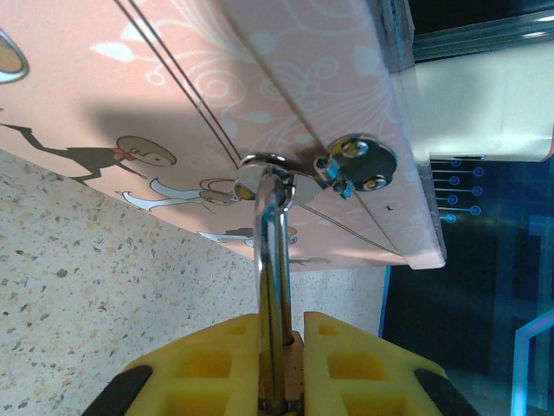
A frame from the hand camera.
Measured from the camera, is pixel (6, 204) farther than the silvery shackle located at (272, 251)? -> yes
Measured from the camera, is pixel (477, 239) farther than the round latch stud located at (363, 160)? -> yes
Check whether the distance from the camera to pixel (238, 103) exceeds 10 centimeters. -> no
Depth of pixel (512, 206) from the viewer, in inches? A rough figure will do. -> The camera is 23 inches from pixel (512, 206).
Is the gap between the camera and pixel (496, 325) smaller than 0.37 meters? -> no
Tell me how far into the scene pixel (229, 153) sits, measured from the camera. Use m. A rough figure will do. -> The camera is 0.08 meters from pixel (229, 153).
